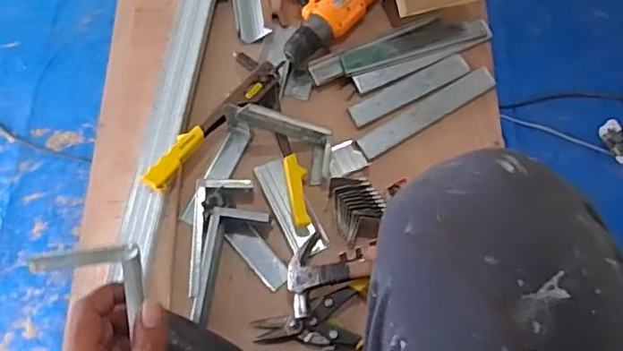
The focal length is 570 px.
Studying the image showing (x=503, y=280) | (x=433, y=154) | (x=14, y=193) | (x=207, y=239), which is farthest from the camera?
(x=14, y=193)

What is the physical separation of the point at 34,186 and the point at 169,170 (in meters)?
1.035

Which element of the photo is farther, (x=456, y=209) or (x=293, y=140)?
(x=293, y=140)

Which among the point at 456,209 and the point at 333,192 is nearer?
the point at 456,209

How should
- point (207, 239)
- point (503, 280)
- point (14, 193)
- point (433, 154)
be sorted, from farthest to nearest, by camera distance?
point (14, 193), point (433, 154), point (207, 239), point (503, 280)

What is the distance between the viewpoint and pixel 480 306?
0.955 feet

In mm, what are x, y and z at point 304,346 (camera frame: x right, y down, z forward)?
(-9, 220, 732)

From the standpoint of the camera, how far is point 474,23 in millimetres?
888

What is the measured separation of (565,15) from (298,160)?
50.79 inches

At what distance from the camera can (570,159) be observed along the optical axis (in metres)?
1.530

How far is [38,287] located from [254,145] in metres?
1.013

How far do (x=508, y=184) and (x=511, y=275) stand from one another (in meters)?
0.052

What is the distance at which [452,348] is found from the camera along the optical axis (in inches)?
11.79

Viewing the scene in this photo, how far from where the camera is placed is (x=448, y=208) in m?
0.303

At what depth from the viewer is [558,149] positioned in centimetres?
154.3

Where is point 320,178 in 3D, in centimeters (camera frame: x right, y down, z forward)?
(1.2, 0.4, 79.2)

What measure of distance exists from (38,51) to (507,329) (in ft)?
5.886

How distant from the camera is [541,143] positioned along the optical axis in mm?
1551

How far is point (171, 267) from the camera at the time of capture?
775 mm

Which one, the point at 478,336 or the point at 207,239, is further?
the point at 207,239

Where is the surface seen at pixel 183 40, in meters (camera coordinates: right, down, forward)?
(-0.194, -0.203, 0.860)

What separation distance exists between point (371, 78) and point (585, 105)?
1035 millimetres

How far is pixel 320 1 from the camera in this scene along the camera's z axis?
871 millimetres
